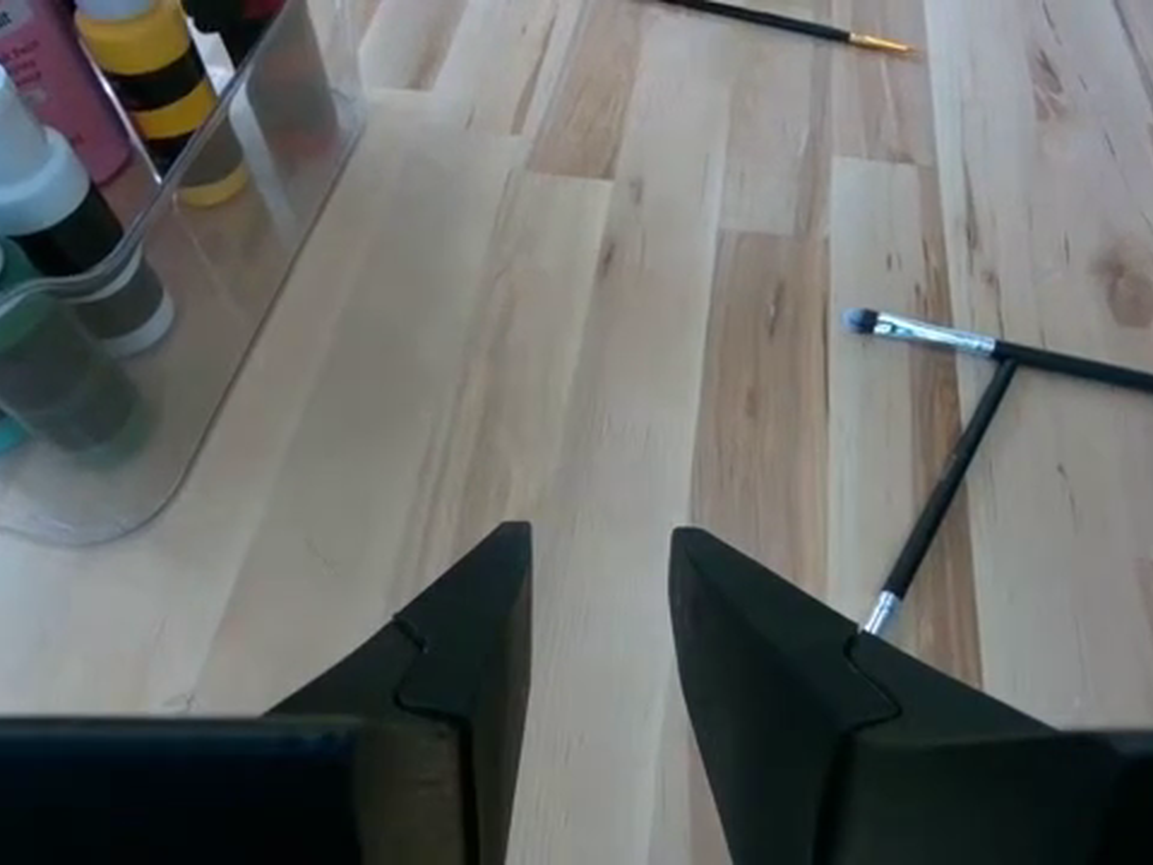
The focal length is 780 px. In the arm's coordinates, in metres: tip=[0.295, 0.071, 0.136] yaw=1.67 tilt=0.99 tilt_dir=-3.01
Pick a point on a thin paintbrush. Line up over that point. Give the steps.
Thin paintbrush: pixel (887, 325)
Where the gripper would land: (598, 786)
Offset right in the image ≈ 0.109 m
Offset up in the image ≈ 0.150 m
Image right, in the arm's axes = (cos(yaw), sin(yaw)) = (cos(1.67), sin(1.67)) = (-0.099, 0.995)
Image up, in the arm's axes = (-sin(yaw), cos(yaw)) = (-0.995, -0.099)
Move = offset right * image right + offset up * image up = 0.109 * (-0.099, 0.995) + 0.150 * (-0.995, -0.099) = (-0.160, 0.094) m
Goal = tip + move = (0.295, 0.071) + (-0.160, 0.094) = (0.135, 0.165) m
Length of the move = sqrt((-0.160)^2 + 0.094^2) = 0.186 m
Lined up before moving (within 0.02 m)? 0.186 >= 0.02, so no
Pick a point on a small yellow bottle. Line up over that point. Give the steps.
Small yellow bottle: pixel (145, 39)
Where the gripper would land: (598, 786)
Offset right in the image ≈ -0.139 m
Offset up in the image ≈ 0.203 m
Image right, in the arm's axes = (cos(yaw), sin(yaw)) = (cos(1.67), sin(1.67)) = (-0.099, 0.995)
Image up, in the arm's axes = (-sin(yaw), cos(yaw)) = (-0.995, -0.099)
Move = offset right * image right + offset up * image up = -0.139 * (-0.099, 0.995) + 0.203 * (-0.995, -0.099) = (-0.188, -0.158) m
Goal = tip + move = (0.295, 0.071) + (-0.188, -0.158) = (0.107, -0.087) m
Length of the move = sqrt((-0.188)^2 + (-0.158)^2) = 0.246 m
Lined up before moving (within 0.02 m)? 0.246 >= 0.02, so no
